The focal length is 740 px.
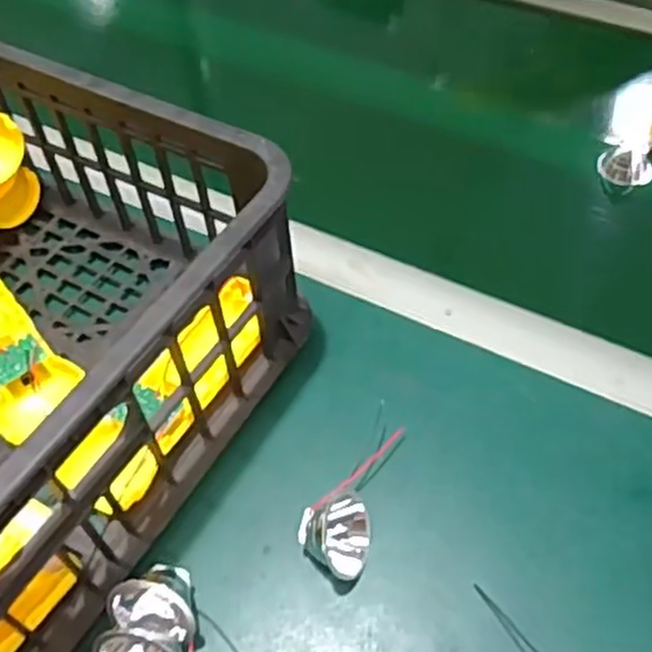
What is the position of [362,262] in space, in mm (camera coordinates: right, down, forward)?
(30, -49, 546)

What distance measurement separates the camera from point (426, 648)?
1.254 feet

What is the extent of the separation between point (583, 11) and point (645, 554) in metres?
0.611

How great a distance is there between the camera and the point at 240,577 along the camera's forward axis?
412mm

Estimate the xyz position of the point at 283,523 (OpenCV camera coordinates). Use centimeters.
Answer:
(-2.1, 10.9, 42.7)

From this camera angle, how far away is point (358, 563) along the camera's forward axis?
1.318 ft

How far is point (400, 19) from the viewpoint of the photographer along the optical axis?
97.6cm

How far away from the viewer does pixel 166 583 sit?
0.392 meters

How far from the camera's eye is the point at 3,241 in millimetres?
559

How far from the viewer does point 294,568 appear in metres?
0.412

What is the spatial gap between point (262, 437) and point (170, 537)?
0.076 m

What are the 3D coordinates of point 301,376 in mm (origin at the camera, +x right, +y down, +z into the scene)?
(-12, 30, 482)

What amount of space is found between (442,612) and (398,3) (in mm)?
826

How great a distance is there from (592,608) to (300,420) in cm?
19.5

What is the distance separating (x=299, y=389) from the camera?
1.563 ft

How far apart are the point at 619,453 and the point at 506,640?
12.8 cm

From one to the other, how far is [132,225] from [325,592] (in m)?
0.302

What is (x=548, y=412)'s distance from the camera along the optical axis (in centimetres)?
44.7
